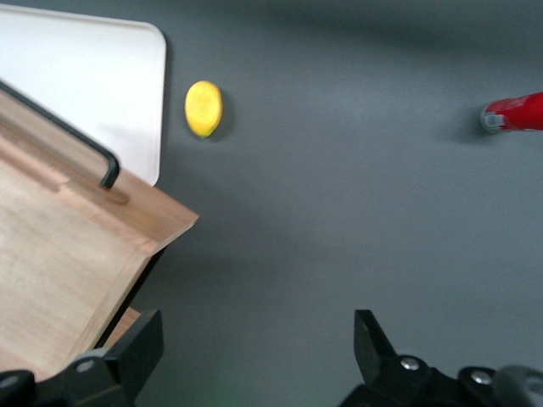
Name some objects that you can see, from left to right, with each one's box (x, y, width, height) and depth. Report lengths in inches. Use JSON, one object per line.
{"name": "white tray", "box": [0, 4, 165, 181], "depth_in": 20.9}
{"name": "wooden box", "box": [0, 86, 197, 294], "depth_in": 12.3}
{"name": "yellow lemon", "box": [185, 81, 37, 56], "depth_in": 19.8}
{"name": "red can", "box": [480, 92, 63, 41], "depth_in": 17.4}

